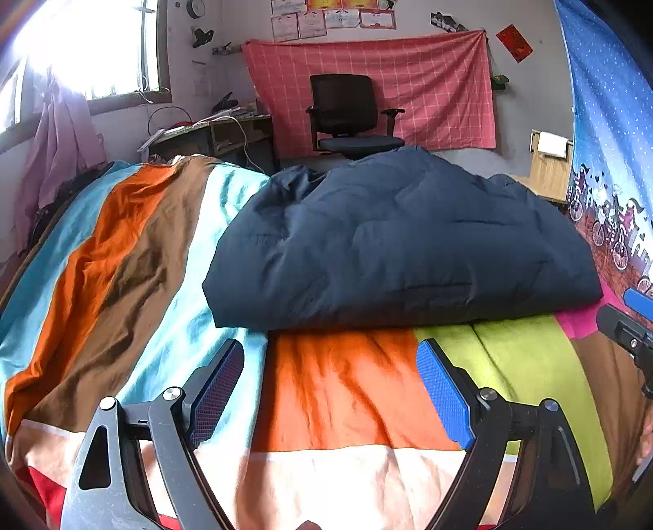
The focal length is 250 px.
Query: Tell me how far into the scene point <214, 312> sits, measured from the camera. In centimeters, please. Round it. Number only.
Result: 23
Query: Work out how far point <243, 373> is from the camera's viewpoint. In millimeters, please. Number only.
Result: 224
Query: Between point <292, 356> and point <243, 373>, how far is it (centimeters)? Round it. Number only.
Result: 6
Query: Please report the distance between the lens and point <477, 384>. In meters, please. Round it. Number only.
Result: 0.19
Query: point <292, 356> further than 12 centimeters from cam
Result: Yes
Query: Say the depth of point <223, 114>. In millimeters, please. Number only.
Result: 1075
